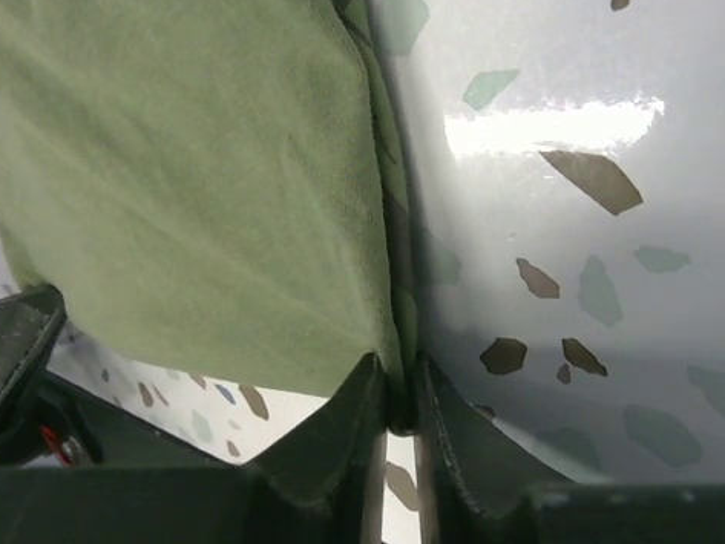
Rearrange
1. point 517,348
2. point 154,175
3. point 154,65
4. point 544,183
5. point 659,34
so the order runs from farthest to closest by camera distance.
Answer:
point 154,175 > point 154,65 > point 517,348 > point 544,183 > point 659,34

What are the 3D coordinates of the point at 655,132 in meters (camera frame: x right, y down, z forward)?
(0.044, -0.021, 0.088)

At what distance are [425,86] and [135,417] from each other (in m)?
0.293

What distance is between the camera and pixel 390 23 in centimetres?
11.2

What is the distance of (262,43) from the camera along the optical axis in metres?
0.128

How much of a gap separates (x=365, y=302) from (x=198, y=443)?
0.629ft

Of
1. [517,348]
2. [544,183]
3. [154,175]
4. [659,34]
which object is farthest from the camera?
[154,175]

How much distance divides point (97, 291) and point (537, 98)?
0.205 m

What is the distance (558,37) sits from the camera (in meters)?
0.092

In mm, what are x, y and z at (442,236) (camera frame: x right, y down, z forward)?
(17, -7, 127)

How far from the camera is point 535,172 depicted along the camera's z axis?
0.105m

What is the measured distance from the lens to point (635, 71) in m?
0.086

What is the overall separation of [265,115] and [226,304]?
0.234ft

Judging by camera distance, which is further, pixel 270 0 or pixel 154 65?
pixel 154 65

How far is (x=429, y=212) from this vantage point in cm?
12.6

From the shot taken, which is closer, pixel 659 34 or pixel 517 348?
pixel 659 34

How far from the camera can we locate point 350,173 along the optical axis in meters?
0.125

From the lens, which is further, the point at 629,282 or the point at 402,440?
the point at 402,440

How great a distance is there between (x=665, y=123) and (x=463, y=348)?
0.068 metres

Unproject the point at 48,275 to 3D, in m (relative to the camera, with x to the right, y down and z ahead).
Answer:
(-0.145, 0.002, 0.288)

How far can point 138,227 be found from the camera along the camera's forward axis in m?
0.201

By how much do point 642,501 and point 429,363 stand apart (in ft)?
0.333

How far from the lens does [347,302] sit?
0.487 feet
